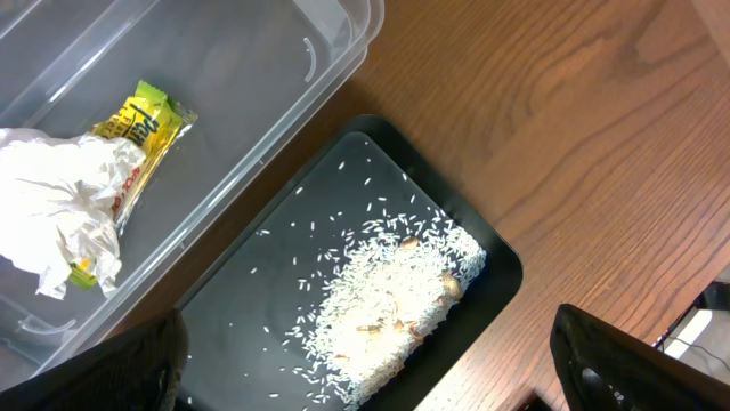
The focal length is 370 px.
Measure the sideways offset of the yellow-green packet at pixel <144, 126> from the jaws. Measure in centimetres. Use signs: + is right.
-14.2

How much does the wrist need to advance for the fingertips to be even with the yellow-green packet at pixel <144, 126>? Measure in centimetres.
16.5

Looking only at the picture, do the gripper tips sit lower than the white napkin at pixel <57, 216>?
yes

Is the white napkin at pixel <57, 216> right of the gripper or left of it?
left

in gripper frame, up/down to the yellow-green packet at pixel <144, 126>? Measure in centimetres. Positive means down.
-1.8

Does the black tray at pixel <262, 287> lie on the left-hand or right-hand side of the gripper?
left

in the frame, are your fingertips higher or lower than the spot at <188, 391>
higher

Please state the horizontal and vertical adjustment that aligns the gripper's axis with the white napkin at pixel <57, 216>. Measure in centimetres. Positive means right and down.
[-18.0, 2.5]

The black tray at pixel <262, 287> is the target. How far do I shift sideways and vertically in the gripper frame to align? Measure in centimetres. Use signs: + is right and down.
[-7.8, 10.6]

